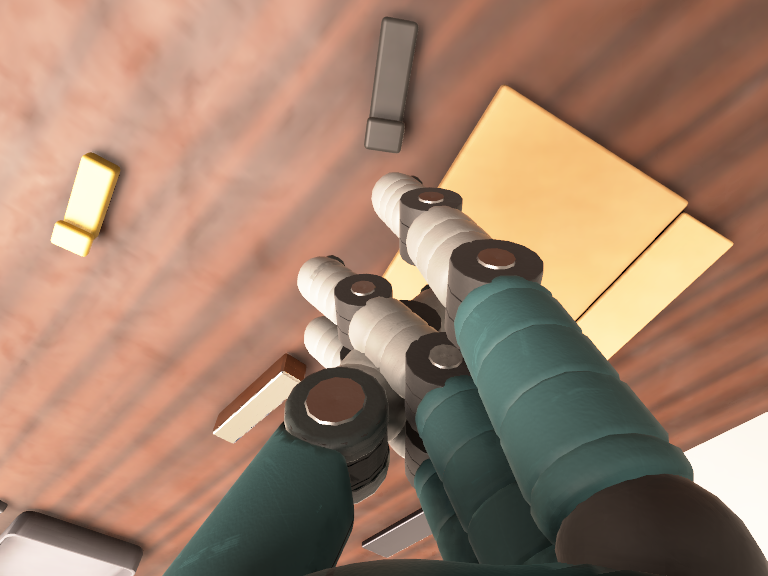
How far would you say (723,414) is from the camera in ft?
1.068

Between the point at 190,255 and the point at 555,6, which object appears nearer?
the point at 555,6

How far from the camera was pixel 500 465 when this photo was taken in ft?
0.231

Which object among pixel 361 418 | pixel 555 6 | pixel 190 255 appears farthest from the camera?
pixel 190 255

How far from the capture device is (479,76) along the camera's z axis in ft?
0.621

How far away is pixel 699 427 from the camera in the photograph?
333mm

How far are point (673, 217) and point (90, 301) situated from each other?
1.070 ft

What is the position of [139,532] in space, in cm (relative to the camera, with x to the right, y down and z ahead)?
(-22.3, 22.3, 39.1)

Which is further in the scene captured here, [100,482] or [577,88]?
[100,482]

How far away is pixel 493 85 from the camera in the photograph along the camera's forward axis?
19.2 cm

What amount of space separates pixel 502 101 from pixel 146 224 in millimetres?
186

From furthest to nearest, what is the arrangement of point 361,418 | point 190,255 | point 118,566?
point 118,566 > point 190,255 > point 361,418

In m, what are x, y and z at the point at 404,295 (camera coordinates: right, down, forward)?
(0.012, 0.004, 0.246)

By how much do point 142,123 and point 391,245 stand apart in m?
0.132

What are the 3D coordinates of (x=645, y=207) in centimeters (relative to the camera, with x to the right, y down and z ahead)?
(13.5, -4.2, 22.1)

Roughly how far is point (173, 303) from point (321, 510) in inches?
8.26

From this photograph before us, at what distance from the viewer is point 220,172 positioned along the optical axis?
0.686ft

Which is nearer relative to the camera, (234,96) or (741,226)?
(234,96)

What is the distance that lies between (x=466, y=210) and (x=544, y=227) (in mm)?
44

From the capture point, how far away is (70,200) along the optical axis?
20.6 cm

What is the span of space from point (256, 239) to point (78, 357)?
0.491ft

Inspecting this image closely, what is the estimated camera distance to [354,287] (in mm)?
116

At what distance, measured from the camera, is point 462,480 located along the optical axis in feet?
0.239
